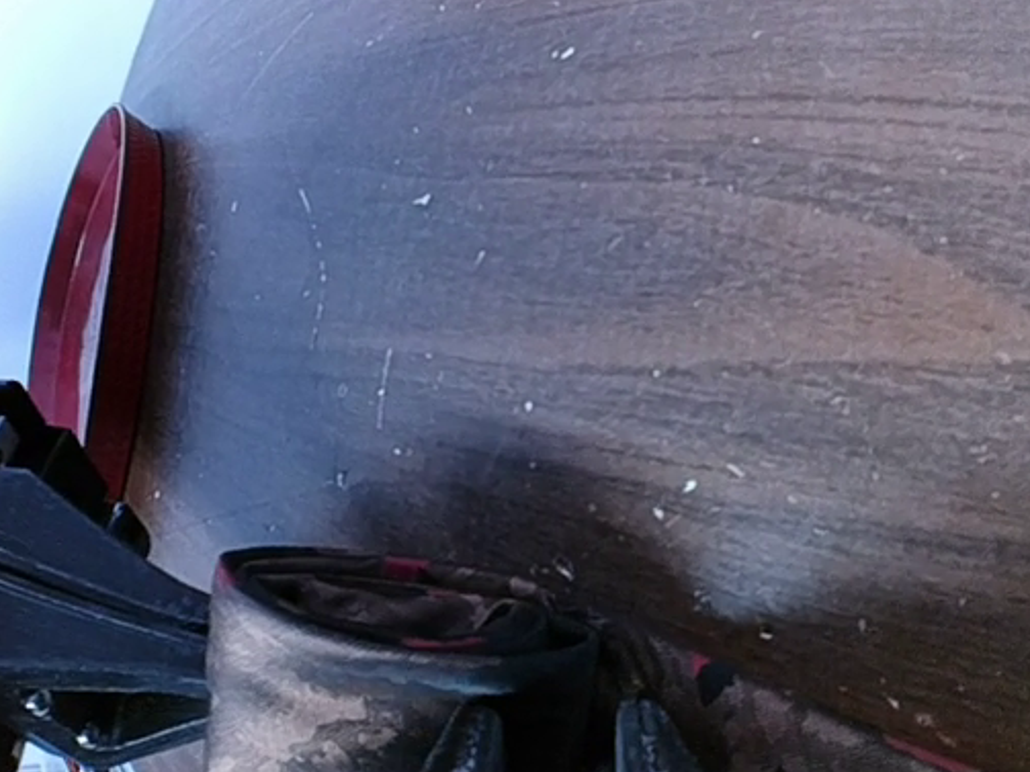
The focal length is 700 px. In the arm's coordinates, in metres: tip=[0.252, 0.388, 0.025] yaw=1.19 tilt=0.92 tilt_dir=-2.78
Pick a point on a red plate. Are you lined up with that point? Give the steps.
Red plate: at (109, 369)
Going straight down, the gripper lands at: (558, 734)
Error right in the picture ~ -0.258 m
Error up in the picture ~ 0.092 m
Picture right, in the arm's axes = (cos(yaw), sin(yaw)) = (cos(1.19), sin(1.19)) = (0.372, 0.928)
Picture up, in the arm's axes = (-sin(yaw), cos(yaw)) = (-0.928, 0.372)
Move = error right * picture right + error up * picture up = -0.258 * (0.372, 0.928) + 0.092 * (-0.928, 0.372) = (-0.181, -0.205) m
Target = tip + move = (0.252, 0.388) + (-0.181, -0.205) = (0.071, 0.183) m
Length of the move = sqrt((-0.181)**2 + (-0.205)**2) = 0.273 m
Lined up (within 0.02 m)? 0.273 >= 0.02, so no
